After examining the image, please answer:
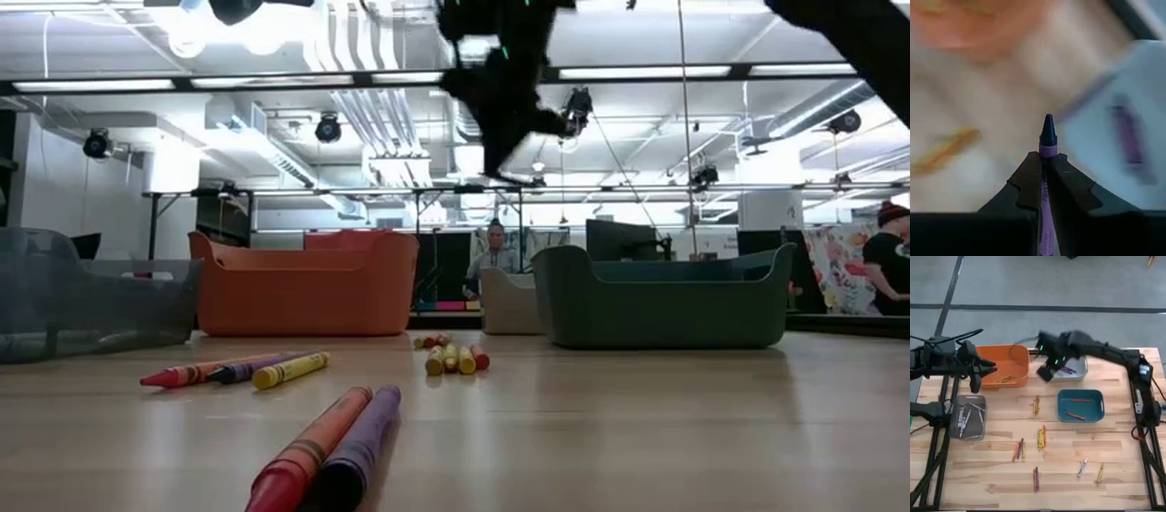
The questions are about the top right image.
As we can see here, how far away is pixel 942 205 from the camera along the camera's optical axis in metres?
0.290

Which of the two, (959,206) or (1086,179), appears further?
(959,206)

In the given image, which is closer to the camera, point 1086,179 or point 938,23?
point 1086,179

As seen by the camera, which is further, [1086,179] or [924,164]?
[924,164]

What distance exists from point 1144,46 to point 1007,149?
0.627 feet

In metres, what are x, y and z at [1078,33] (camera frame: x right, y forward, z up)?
(0.053, 0.302, 0.123)

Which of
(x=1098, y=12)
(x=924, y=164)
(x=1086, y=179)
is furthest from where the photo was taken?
(x=1098, y=12)

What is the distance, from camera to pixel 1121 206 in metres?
0.062

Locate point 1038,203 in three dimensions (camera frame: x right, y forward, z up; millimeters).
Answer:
(0, 63, -21)

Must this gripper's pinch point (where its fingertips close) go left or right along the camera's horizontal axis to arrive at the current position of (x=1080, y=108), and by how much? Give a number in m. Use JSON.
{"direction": "right", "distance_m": 0.049}

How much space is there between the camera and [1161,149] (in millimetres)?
306

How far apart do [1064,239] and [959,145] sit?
233 millimetres

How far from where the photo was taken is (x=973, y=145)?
0.292m

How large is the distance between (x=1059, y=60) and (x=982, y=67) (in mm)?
101

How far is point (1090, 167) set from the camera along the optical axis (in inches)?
11.80

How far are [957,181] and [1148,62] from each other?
26.6 cm

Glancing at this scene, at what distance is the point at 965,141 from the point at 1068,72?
0.159m

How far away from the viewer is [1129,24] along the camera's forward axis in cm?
29.6

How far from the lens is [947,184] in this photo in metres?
0.290

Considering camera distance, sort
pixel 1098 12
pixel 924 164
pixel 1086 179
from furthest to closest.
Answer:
pixel 1098 12 → pixel 924 164 → pixel 1086 179

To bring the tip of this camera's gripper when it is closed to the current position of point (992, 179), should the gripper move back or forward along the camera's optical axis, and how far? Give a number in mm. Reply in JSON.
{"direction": "forward", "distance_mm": 185}

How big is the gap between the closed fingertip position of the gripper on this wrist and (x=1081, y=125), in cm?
19.6

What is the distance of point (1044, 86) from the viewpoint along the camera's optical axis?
299mm

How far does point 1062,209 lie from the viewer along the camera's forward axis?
8.1cm

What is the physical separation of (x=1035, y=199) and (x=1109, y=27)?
0.982 feet

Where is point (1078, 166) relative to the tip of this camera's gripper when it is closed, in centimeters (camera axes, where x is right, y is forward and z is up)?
(4.6, 19.0, -3.1)

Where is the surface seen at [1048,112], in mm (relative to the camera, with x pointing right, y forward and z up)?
(13, 299, 20)
